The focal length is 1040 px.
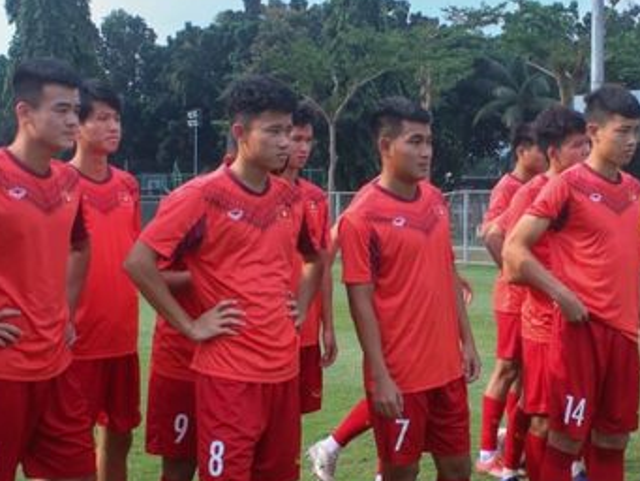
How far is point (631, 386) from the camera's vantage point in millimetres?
4929

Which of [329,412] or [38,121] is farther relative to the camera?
[329,412]

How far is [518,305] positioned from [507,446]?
885 millimetres

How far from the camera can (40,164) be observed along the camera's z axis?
14.6 feet

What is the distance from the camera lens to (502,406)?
6.79 metres

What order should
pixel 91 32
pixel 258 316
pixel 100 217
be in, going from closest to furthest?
pixel 258 316 < pixel 100 217 < pixel 91 32

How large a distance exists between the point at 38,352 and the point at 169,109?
152 feet

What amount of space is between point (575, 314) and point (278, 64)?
3438 cm

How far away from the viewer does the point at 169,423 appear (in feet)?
15.9

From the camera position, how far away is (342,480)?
22.2 feet

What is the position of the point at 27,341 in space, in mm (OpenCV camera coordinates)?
(-1138, 389, 4263)

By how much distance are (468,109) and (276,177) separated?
42.0 metres

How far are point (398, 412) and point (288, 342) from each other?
0.60 metres

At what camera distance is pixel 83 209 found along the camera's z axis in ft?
16.4

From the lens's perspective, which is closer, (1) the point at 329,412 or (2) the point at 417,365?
(2) the point at 417,365

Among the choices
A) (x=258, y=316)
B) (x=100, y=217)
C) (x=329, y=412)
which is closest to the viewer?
(x=258, y=316)

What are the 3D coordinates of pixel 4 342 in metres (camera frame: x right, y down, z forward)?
(-1.19, 0.38, 4.14)

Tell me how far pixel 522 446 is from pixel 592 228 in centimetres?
207

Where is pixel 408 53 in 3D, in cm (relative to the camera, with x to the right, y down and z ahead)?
(324, -689, 3801)

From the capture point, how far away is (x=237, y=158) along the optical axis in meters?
4.44

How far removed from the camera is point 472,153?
48.4 meters

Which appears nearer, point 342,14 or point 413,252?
point 413,252

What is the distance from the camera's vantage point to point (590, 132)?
5.11m
